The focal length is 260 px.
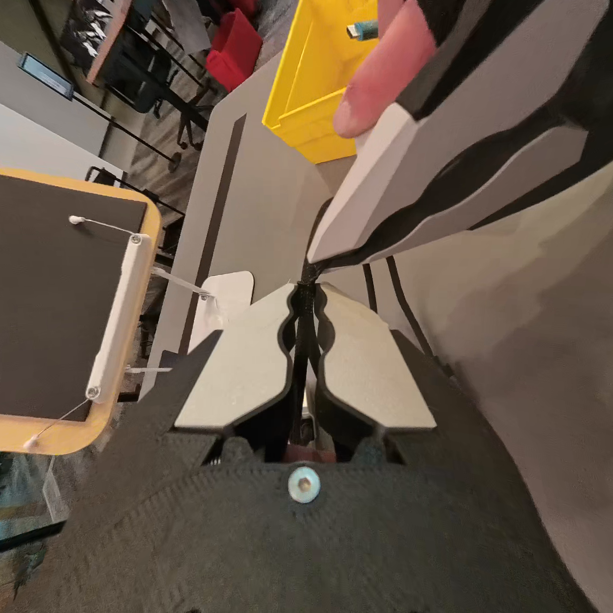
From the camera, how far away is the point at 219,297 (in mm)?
494

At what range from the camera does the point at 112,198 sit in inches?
13.82

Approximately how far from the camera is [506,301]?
0.226m

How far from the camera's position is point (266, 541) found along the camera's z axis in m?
0.042

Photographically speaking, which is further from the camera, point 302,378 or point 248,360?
point 302,378

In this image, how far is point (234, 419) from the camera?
0.211 ft

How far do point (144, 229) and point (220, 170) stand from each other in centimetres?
35.0

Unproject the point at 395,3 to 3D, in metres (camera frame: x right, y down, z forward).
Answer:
(0.032, -0.109, 0.093)

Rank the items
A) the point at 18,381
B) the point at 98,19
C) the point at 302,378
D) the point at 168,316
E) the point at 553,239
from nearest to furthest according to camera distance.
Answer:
the point at 302,378 → the point at 553,239 → the point at 18,381 → the point at 168,316 → the point at 98,19

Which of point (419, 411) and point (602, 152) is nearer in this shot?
point (419, 411)

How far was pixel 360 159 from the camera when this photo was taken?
0.283 ft

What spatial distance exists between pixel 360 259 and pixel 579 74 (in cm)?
8.2

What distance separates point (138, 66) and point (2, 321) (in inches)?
97.13

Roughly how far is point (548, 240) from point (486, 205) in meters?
0.181

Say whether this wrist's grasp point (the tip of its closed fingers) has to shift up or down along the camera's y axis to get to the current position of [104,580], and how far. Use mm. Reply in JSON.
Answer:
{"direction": "down", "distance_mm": 52}

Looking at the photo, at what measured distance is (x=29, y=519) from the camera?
3.056 meters

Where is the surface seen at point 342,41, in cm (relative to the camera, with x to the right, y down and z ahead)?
(5.6, -41.0, 39.9)

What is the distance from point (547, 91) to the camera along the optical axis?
69mm

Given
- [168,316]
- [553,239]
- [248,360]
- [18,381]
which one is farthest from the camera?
[168,316]

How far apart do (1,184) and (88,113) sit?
21.760 ft

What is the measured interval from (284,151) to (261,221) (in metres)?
0.139

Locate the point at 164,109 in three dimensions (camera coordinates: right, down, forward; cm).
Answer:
(-204.9, -284.6, 371.3)

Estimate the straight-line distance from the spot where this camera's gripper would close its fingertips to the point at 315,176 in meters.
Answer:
0.335

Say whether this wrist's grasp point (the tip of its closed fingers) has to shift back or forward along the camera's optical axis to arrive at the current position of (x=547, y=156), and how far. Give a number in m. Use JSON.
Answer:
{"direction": "back", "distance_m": 0.056}

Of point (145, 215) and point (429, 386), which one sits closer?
point (429, 386)

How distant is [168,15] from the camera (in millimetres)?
2759

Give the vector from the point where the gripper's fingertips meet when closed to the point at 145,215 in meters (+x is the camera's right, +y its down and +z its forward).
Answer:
(-0.223, -0.114, 0.212)
